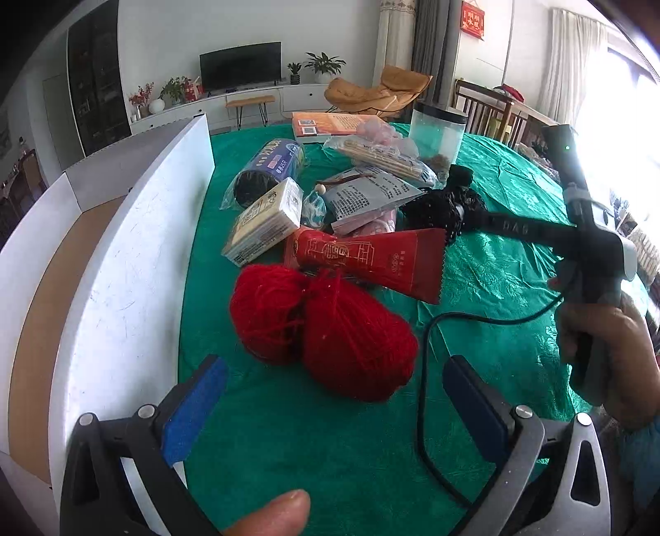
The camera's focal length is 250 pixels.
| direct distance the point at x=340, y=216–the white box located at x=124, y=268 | 0.179 metres. |
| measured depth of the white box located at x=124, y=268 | 0.105 metres. |
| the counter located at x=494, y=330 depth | 0.184 metres. |
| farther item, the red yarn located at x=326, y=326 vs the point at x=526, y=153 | The point at x=526, y=153. |
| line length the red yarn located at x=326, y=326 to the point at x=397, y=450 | 0.091 metres. |
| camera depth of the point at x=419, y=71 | 1.847 metres. |
